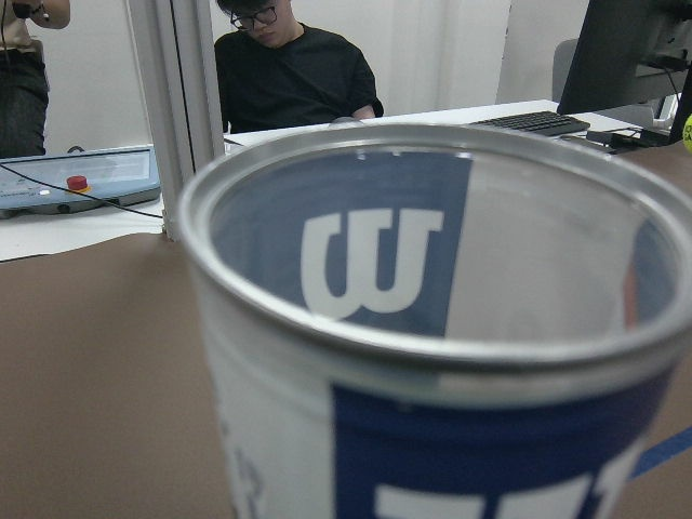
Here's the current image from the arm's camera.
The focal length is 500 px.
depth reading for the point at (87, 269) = 18 inches
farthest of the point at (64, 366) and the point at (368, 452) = The point at (64, 366)
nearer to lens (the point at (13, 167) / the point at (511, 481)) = The point at (511, 481)
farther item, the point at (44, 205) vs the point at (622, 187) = The point at (44, 205)
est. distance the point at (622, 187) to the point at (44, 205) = 33 inches
